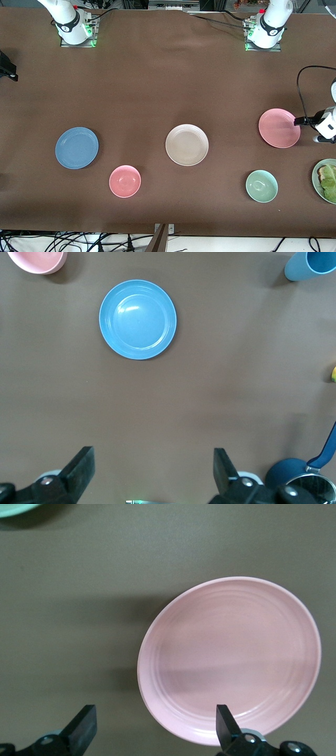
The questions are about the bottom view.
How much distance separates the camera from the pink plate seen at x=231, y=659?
0.237 metres
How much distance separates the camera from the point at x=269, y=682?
0.245 metres
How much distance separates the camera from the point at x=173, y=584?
0.212 metres
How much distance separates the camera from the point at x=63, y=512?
0.188 metres
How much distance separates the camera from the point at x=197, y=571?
0.210 metres
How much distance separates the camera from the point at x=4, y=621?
0.214 metres
